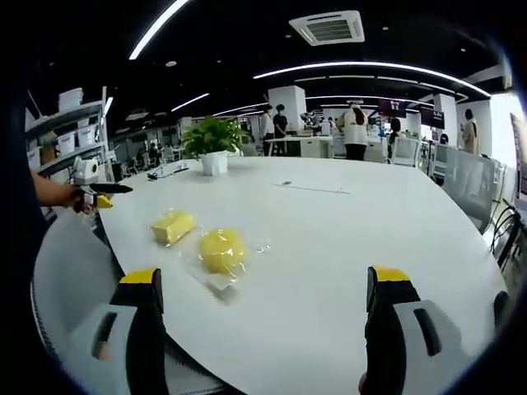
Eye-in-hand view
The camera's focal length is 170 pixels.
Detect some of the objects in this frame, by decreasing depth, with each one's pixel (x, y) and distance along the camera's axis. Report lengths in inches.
- white mesh chair: [167, 155], 209.7 in
- white desk: [328, 140], 117.8 in
- white mesh chair: [338, 140], 112.3 in
- white mesh chair: [405, 152], 68.3 in
- green potted plant: [210, 141], 32.6 in
- rectangular yellow wrapped item: [173, 225], 13.4 in
- round yellow wrapped item: [221, 251], 10.0 in

